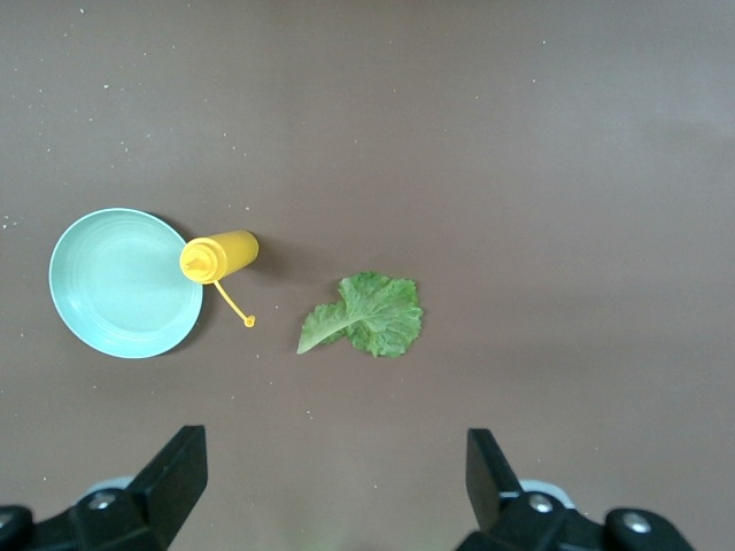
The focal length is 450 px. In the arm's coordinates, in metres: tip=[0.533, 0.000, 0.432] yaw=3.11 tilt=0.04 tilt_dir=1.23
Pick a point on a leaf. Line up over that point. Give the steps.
Leaf: at (379, 312)
Spot straight below the gripper: (362, 273)
Error right in the image ~ 0.022 m
Error up in the image ~ -0.050 m
Image right, in the arm's axes = (cos(yaw), sin(yaw)) = (cos(3.11), sin(3.11)) = (-1.000, 0.032)
Image up, in the arm's axes = (-sin(yaw), cos(yaw)) = (-0.032, -1.000)
Move = error right * image right + error up * image up = 0.022 * (-1.000, 0.032) + (-0.050) * (-0.032, -1.000) = (-0.020, 0.051) m
Target = tip + move = (0.533, 0.000) + (-0.020, 0.051) = (0.513, 0.051) m
Length of the move = sqrt((-0.020)**2 + 0.051**2) = 0.055 m
Lined up to begin with (within 0.02 m)? 0.055 >= 0.02, so no
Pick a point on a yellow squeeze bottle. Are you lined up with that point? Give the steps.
Yellow squeeze bottle: at (208, 258)
Spot straight below the gripper: (362, 273)
Error right in the image ~ -0.149 m
Error up in the image ~ 0.037 m
Image right, in the arm's axes = (cos(yaw), sin(yaw)) = (cos(3.11), sin(3.11)) = (-1.000, 0.032)
Image up, in the arm's axes = (-sin(yaw), cos(yaw)) = (-0.032, -1.000)
Move = error right * image right + error up * image up = -0.149 * (-1.000, 0.032) + 0.037 * (-0.032, -1.000) = (0.148, -0.042) m
Target = tip + move = (0.533, 0.000) + (0.148, -0.042) = (0.681, -0.042) m
Length of the move = sqrt(0.148**2 + (-0.042)**2) = 0.154 m
Lined up (within 0.02 m)? 0.154 >= 0.02, so no
